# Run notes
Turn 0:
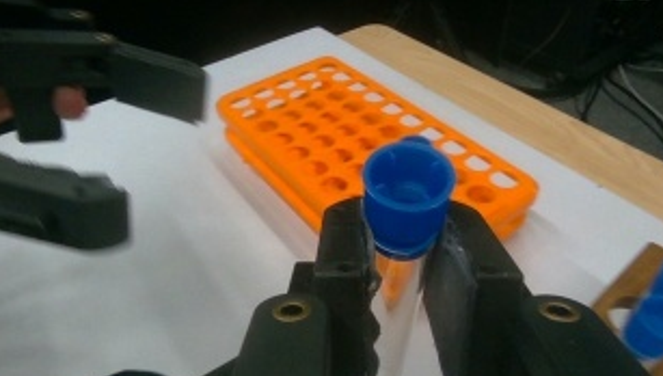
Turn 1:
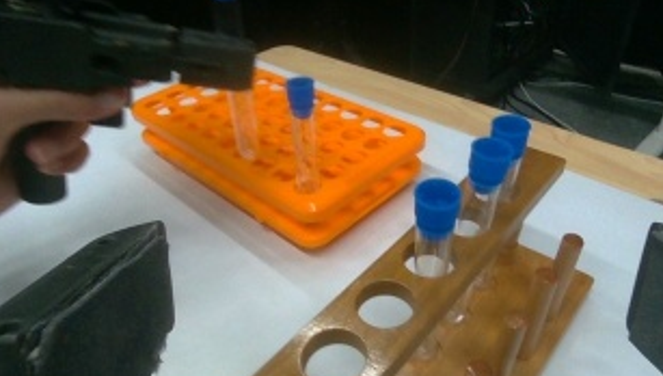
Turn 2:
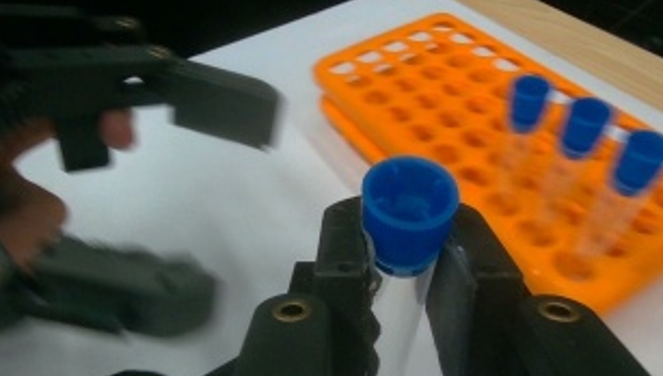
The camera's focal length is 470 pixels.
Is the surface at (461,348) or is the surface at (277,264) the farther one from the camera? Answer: The surface at (277,264)
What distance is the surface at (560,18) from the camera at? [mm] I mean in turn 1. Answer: 1936 millimetres
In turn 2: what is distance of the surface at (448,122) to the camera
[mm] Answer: 285 millimetres
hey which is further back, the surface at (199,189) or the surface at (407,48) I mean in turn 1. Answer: The surface at (407,48)
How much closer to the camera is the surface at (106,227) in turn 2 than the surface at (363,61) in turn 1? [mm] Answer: 1454 millimetres
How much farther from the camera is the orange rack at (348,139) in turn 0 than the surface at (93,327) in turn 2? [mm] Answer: 235 millimetres
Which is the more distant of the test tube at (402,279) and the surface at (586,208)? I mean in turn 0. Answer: The surface at (586,208)
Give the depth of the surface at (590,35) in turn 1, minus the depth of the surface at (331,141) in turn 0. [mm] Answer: 1309 millimetres
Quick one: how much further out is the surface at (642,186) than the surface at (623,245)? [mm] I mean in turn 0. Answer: 71 millimetres
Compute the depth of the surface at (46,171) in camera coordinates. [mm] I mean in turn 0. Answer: 138 millimetres
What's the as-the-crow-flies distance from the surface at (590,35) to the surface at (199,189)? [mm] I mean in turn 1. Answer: 1723 millimetres
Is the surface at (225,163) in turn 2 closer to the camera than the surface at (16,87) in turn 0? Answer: Nope
